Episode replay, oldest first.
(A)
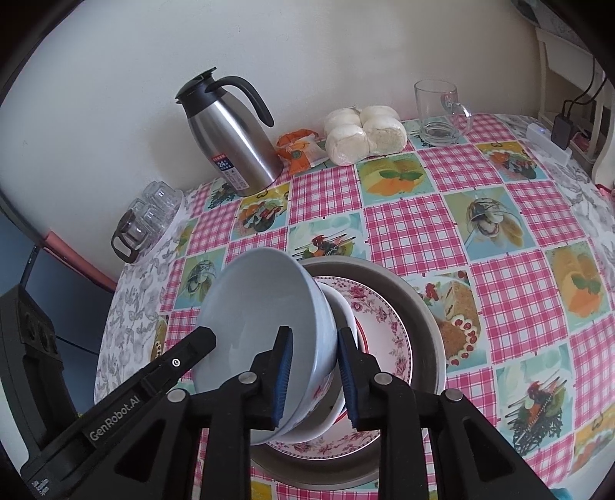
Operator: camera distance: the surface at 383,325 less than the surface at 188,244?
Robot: Yes
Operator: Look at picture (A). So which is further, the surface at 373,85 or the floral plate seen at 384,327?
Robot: The surface at 373,85
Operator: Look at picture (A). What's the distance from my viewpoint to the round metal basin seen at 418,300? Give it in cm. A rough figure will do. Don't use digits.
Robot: Nineteen centimetres
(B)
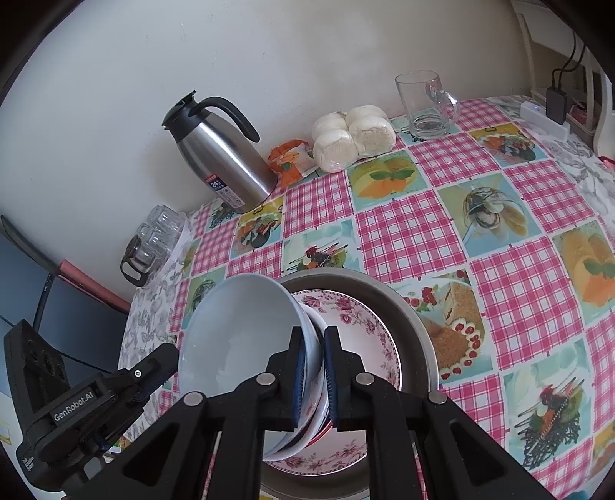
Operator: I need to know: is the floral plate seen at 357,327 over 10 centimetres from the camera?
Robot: Yes
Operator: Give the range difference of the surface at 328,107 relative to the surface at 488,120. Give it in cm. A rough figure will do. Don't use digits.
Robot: Fifteen centimetres
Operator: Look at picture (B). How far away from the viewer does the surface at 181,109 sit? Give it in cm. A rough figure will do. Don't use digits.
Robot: Thirty centimetres
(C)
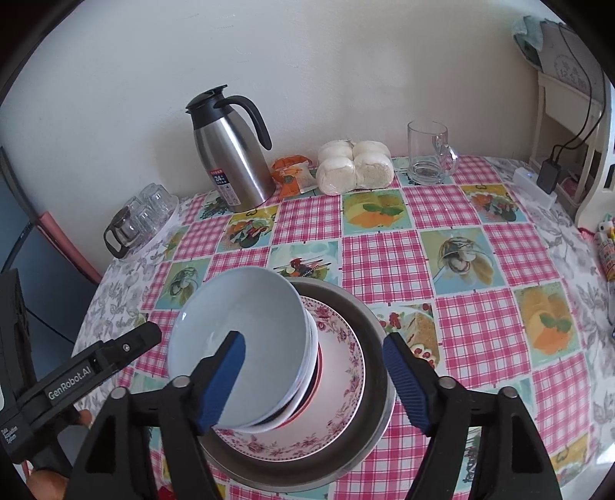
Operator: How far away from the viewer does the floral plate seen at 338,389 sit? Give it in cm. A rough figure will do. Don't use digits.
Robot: Twenty-one centimetres
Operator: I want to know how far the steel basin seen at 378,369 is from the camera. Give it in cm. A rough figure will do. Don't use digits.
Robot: Twenty centimetres
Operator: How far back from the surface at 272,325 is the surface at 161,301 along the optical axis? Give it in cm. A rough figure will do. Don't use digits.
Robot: Twenty-four centimetres
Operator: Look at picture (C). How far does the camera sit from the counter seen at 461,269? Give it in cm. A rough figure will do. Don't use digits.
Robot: Twenty-nine centimetres
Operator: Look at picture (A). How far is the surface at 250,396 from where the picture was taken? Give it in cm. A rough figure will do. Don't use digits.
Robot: Seven centimetres
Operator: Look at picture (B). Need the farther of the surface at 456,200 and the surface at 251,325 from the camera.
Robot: The surface at 456,200
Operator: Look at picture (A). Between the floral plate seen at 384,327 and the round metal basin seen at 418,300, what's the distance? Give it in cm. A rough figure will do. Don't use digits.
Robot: Four centimetres
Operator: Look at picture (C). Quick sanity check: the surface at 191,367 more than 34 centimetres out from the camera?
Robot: No
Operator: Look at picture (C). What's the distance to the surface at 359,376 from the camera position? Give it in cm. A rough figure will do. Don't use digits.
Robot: Twenty centimetres
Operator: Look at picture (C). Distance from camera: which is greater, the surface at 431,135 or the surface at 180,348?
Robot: The surface at 431,135
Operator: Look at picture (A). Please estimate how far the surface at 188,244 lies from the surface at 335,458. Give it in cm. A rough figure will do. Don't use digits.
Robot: Forty-nine centimetres
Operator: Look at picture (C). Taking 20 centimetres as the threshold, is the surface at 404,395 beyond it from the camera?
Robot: No
